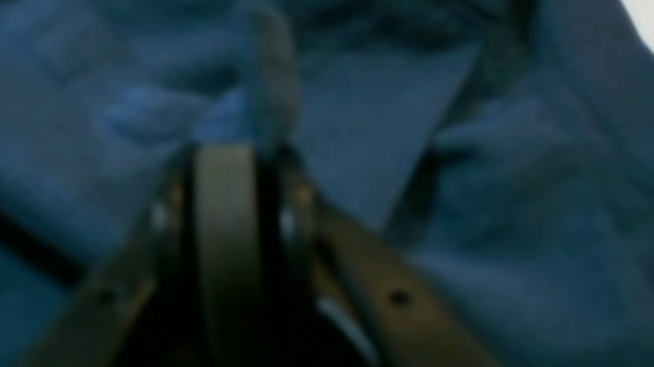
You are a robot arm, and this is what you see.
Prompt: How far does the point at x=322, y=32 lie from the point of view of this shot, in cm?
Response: It's roughly 16.8 cm from the lens.

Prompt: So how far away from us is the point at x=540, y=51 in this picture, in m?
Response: I'd say 0.187 m.

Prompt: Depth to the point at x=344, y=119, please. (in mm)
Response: 162 mm or so.

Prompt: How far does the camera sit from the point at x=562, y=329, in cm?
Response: Somewhere near 14.9 cm.

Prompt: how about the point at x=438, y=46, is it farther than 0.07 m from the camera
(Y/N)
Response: Y

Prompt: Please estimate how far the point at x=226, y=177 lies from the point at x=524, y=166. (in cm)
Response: Close to 8.9 cm.

